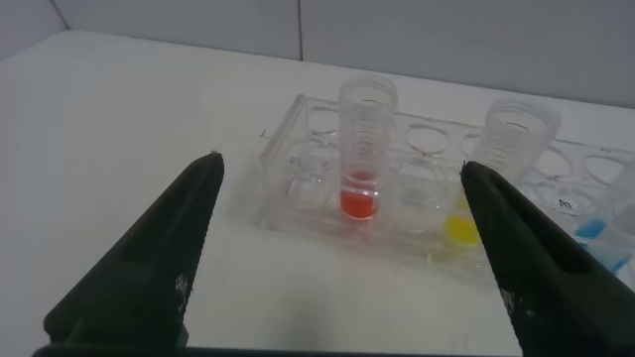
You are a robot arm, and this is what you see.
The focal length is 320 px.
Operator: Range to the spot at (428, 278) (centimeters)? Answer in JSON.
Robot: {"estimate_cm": 22.3}
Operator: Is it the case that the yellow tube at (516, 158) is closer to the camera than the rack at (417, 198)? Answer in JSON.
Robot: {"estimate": true}
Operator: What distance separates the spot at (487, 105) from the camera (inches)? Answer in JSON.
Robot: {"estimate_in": 14.1}
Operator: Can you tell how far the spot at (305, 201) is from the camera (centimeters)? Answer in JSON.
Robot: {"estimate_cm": 26.5}
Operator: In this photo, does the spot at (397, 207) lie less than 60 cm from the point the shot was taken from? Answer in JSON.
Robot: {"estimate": true}
